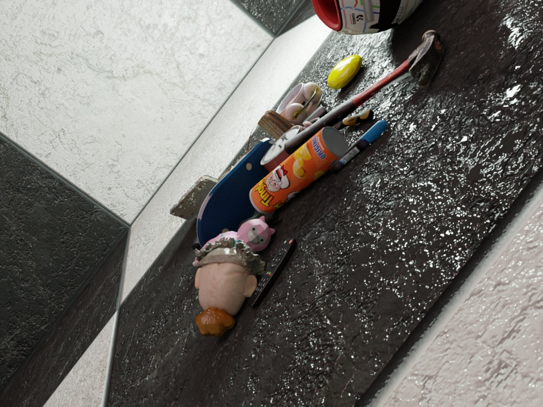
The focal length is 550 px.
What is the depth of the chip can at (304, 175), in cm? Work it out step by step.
Edges: (254, 208), (342, 134)
Physical size across the line of sight ≈ 20.7 cm
Size in pixels = √((342 − 254)² + (208 − 134)²) = 115 px
Distance from the camera = focal length × physical size / size in pixels = 550 × 20.7 / 115 = 99.0 cm
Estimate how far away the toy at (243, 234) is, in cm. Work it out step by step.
Edges: (197, 256), (267, 224)
Physical size across the line of sight ≈ 14.2 cm
Size in pixels = √((267 − 197)² + (256 − 224)²) = 77 px
Distance from the camera = focal length × physical size / size in pixels = 550 × 14.2 / 77 = 101.4 cm
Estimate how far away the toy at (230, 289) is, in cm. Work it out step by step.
Edges: (222, 233), (222, 335)
Physical size across the line of sight ≈ 16.7 cm
Size in pixels = 335 − 233 = 102 px
Distance from the camera = focal length × physical size / size in pixels = 550 × 16.7 / 102 = 90.0 cm
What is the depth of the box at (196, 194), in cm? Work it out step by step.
Edges: (215, 178), (178, 217)
Physical size across the line of sight ≈ 15.3 cm
Size in pixels = √((215 − 178)² + (217 − 178)²) = 54 px
Distance from the camera = focal length × physical size / size in pixels = 550 × 15.3 / 54 = 155.8 cm
